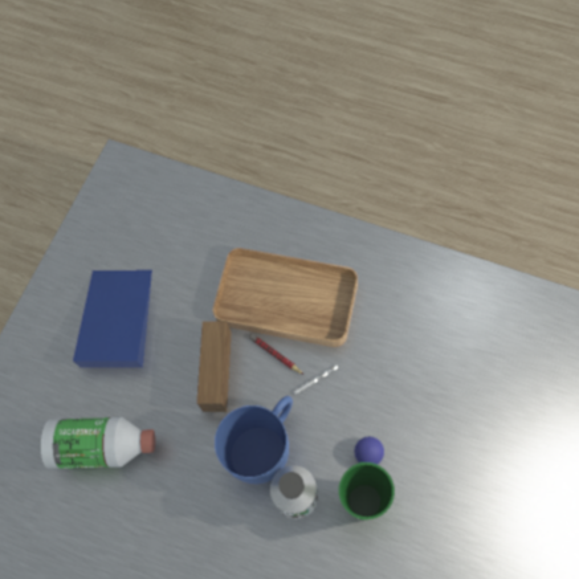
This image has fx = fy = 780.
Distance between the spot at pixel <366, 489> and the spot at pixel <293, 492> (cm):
14.2 centimeters
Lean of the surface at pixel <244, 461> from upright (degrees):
90 degrees
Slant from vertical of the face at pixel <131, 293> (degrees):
78 degrees
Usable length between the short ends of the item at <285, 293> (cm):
18.7 centimeters
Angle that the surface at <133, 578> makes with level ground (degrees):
0 degrees
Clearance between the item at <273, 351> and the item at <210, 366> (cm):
2.6 centimeters
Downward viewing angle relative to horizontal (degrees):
67 degrees
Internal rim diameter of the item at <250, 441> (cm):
8.7 centimeters
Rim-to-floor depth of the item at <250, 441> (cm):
9.3 centimeters
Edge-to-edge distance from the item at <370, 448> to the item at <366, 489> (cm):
1.6 centimeters
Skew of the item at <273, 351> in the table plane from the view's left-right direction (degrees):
38 degrees
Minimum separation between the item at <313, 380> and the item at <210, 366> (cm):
9.0 centimeters
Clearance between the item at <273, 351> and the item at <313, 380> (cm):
1.0 centimeters
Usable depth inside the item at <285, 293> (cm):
2.3 centimeters
